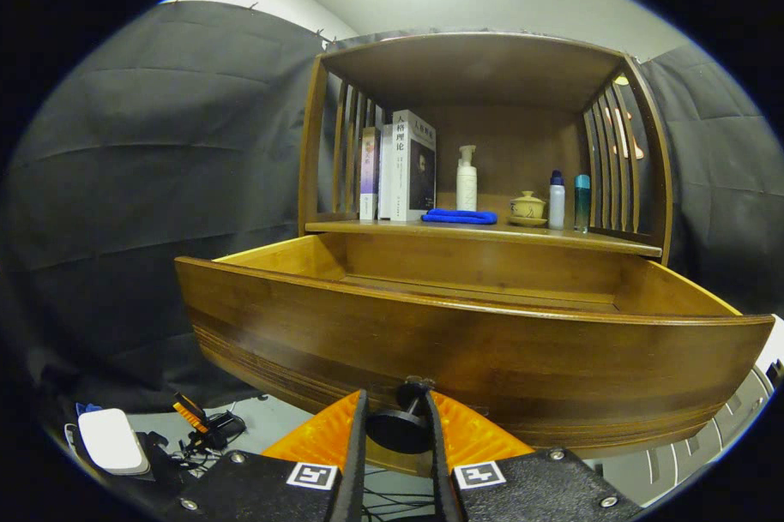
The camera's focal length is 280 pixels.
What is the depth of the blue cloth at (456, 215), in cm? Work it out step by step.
Real span: about 14.4 cm
Opposite edges: (425, 214), (497, 218)
Apparent span = sqrt((497 - 425)^2 + (218 - 214)^2) = 72 px
Distance = focal length * real span / apparent span = 280 * 14.4 / 72 = 56.0 cm
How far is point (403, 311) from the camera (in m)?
0.14
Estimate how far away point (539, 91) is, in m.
0.43
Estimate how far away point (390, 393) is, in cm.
15.3
